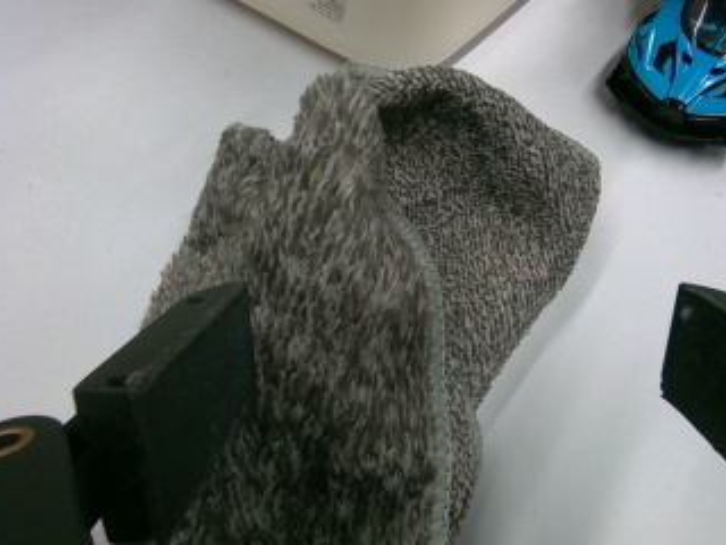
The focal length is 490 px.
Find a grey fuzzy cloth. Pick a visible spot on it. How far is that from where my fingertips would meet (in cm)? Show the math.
Where the fingertips would meet: at (460, 300), depth: about 11.2 cm
Grey fuzzy cloth: at (380, 232), depth: about 12.6 cm
Ahead = object depth - fingertip depth = 12.6 - 11.2 = 1.4 cm
Right of the fingertips: about -1.9 cm
Down from the fingertips: about -1.7 cm
Total distance = sqrt(ahead^2 + right^2 + down^2) = sqrt(1.4^2 + (-1.9)^2 + (-1.7)^2) = 2.9 cm
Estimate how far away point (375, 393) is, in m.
0.113
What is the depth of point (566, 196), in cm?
16.5
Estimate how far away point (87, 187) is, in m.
0.196
